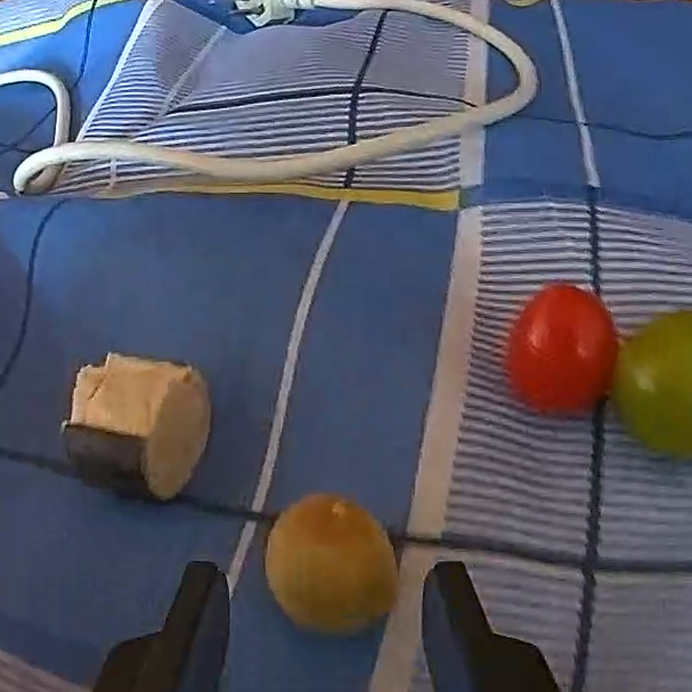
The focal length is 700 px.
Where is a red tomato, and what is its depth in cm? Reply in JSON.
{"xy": [563, 341], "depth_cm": 14.5}
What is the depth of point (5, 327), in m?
0.212
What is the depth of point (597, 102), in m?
0.224
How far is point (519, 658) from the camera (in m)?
0.091
